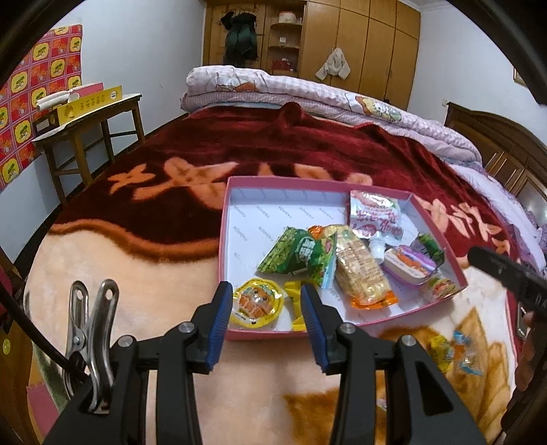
1. How far off is the pink shallow box near column 236, row 192 from whoever took this picture, in cm?
24.3 cm or so.
2. For the cracker pack near column 359, row 270 and the yellow jelly cup near column 256, row 303, which is farther from the camera?
I'd go with the cracker pack.
3. Quick one: the surface at column 391, row 83 or the green packet near column 297, row 253, which is farther out from the camera?
The surface at column 391, row 83 is more distant.
4. What's the camera depth reading for the purple cup near column 407, row 264, in cm?
Estimated at 17.5 cm.
5. What is the depth value of the white-red pouch near column 376, row 216, in cm?
The depth is 21.2 cm.
